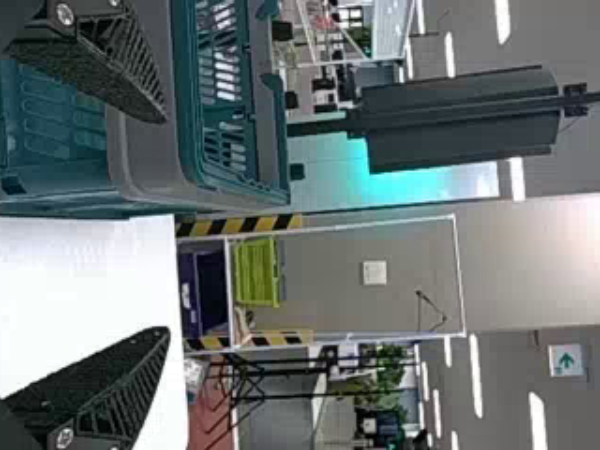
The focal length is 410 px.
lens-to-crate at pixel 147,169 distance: 0.26 m
